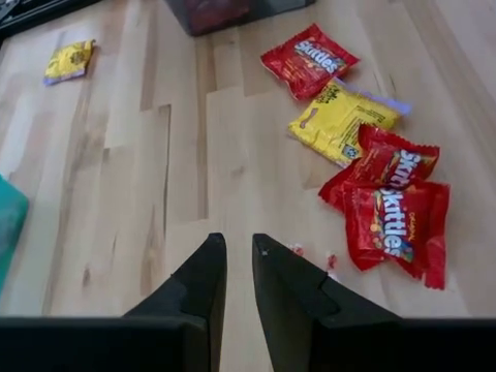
Could you tell me how far to the left or right the shiny red packet located at <397, 161> is from the fingers?
Maybe 133 mm to the right.

Looking down the gripper's axis, how far ahead of the tips is the shiny red packet located at <397, 161>?
Approx. 149 mm.

